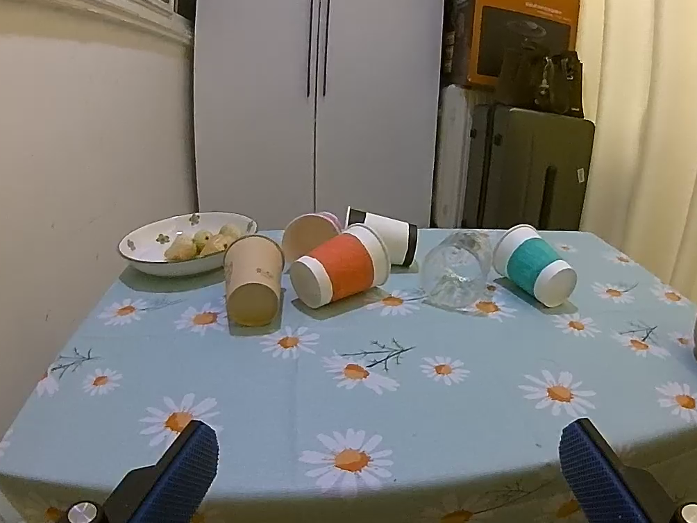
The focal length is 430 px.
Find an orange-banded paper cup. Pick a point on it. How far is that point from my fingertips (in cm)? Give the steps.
Where the fingertips would meet: pixel (390, 417), depth ≈ 13.1 cm
Orange-banded paper cup: pixel (345, 265), depth ≈ 43.8 cm
Ahead = object depth − fingertip depth = 43.8 − 13.1 = 30.7 cm
Right of the fingertips ≈ -4.7 cm
Down from the fingertips ≈ -7.6 cm
Total distance = √(ahead² + right² + down²) = √(30.7² + (-4.7)² + (-7.6)²) = 32.0 cm
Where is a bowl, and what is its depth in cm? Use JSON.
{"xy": [144, 246], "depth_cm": 54.9}
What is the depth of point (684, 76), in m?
0.868
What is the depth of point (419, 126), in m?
1.674
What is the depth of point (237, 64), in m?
1.416
